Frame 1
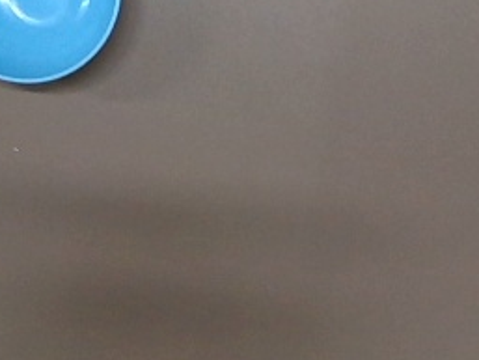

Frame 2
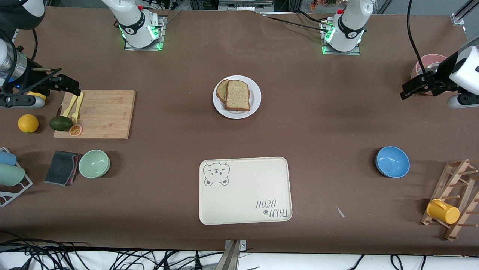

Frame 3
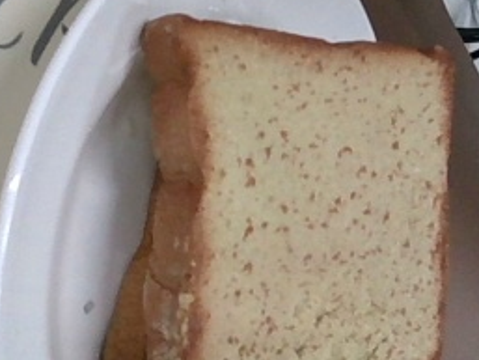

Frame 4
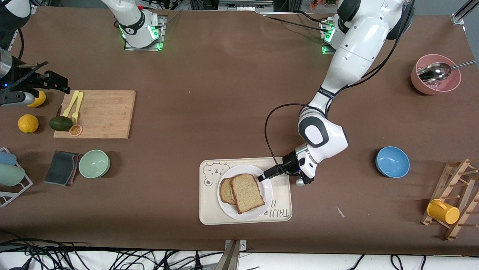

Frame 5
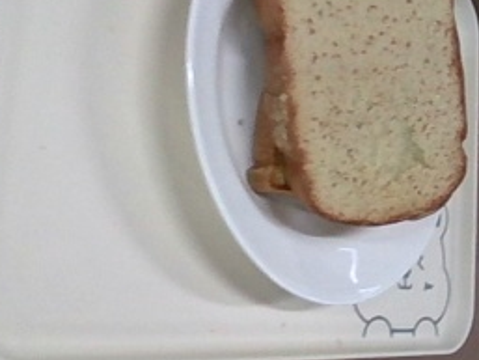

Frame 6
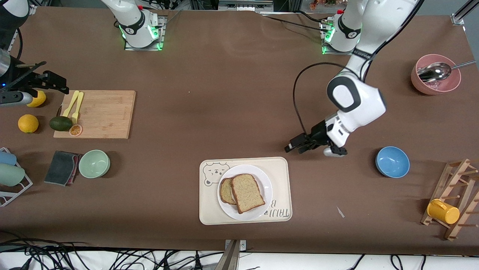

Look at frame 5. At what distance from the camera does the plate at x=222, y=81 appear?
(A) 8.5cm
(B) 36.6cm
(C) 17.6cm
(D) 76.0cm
B
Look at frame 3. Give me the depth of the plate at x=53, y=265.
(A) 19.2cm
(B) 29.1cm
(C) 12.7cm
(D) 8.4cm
A
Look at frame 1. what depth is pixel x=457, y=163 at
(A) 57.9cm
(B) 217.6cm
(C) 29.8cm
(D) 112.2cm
A
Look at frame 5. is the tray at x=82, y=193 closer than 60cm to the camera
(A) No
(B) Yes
B
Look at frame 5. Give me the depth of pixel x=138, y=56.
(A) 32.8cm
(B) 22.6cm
A
